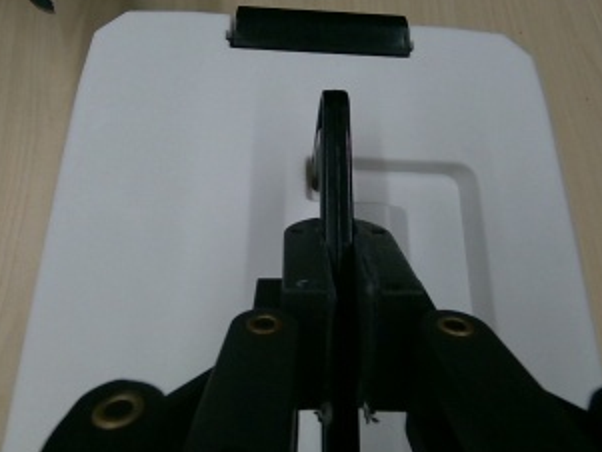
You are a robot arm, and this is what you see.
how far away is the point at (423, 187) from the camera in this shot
16.1 cm
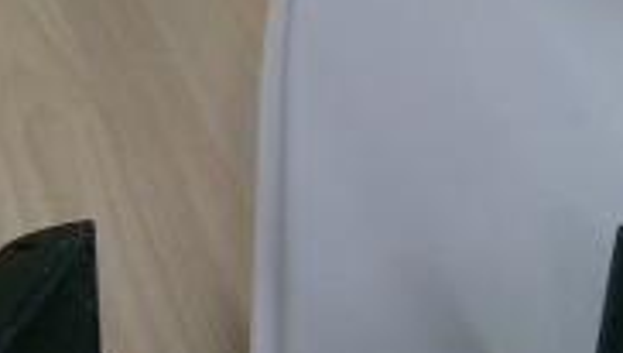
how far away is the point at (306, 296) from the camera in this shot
12.8 cm
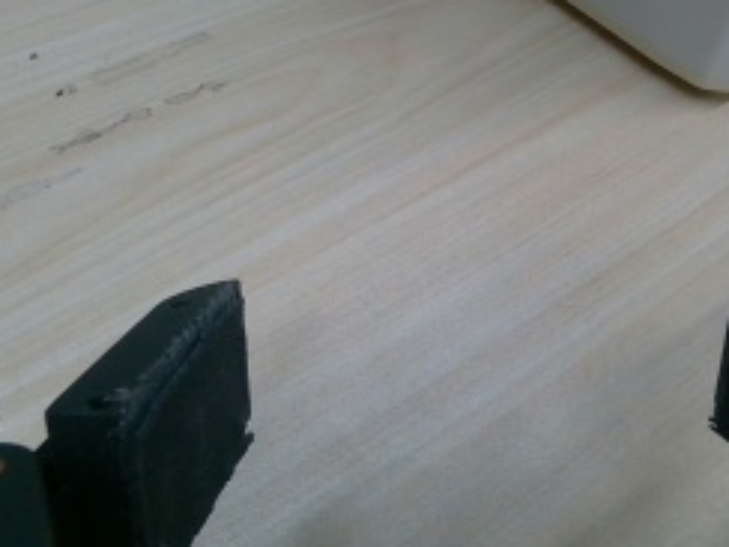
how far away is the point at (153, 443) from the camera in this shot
7.1 cm
